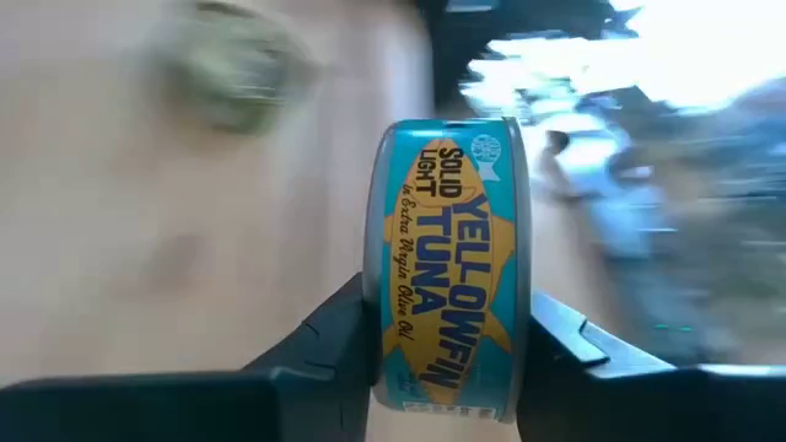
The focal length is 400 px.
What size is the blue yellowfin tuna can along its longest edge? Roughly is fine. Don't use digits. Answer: six centimetres
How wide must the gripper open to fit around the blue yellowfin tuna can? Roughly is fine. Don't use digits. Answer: three centimetres
